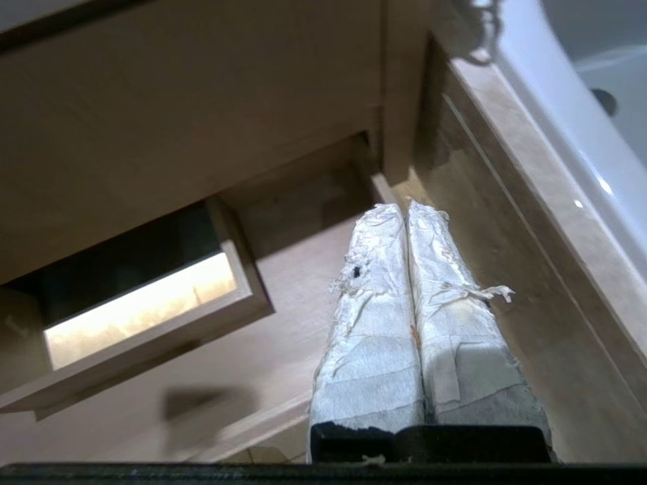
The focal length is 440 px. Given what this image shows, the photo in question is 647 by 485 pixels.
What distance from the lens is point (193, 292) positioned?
0.84 metres

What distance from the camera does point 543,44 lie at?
506 mm

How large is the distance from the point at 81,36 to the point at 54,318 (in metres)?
0.66

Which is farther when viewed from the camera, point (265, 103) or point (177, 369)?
point (177, 369)

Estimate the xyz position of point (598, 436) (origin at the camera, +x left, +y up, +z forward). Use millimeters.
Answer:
(-396, -281, 579)

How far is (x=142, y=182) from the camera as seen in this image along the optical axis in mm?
578

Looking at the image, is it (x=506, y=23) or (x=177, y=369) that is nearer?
(x=506, y=23)

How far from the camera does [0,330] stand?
740 millimetres

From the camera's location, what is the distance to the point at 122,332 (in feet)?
2.71

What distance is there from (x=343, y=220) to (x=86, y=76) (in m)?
0.48

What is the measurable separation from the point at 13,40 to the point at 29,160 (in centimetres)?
15.3

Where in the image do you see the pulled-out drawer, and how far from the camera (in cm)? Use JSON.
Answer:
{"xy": [296, 302], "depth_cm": 77.2}

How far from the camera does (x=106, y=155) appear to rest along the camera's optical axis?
1.654 feet

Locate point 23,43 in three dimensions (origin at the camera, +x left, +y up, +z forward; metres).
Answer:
(0.229, 0.154, 0.355)

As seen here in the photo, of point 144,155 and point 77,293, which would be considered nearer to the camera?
point 144,155

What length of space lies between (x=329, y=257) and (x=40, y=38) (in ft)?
1.72

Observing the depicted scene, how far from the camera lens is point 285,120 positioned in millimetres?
579

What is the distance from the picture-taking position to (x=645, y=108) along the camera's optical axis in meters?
0.84
